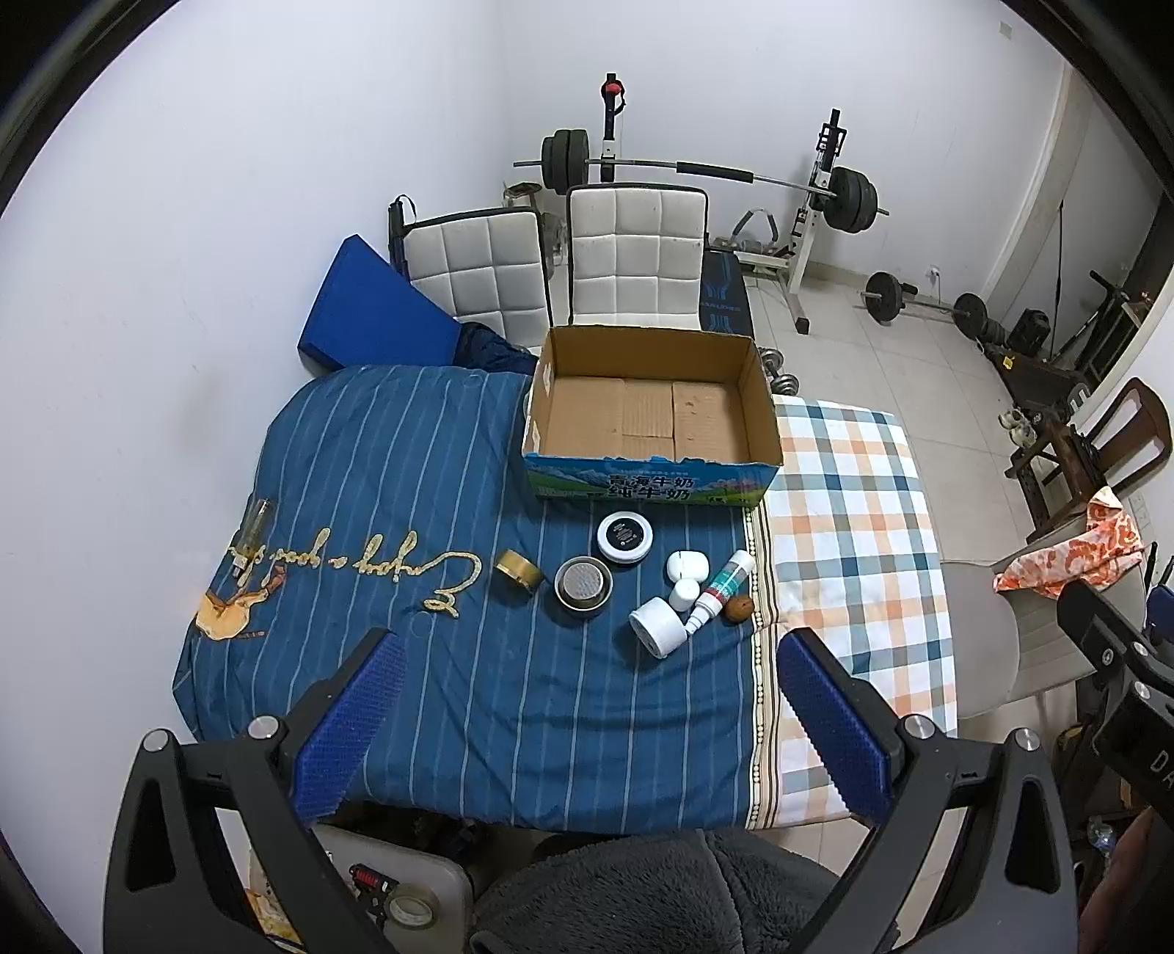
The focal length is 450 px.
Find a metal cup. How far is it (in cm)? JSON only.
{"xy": [584, 582], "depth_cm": 52.9}
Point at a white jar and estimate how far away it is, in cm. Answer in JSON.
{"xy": [657, 626], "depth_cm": 48.3}
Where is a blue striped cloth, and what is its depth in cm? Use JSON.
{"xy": [412, 468], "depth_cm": 64.9}
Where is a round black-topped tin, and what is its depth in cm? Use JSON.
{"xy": [624, 536], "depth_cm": 57.7}
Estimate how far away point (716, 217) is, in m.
1.882
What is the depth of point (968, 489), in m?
1.430
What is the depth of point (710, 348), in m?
0.670
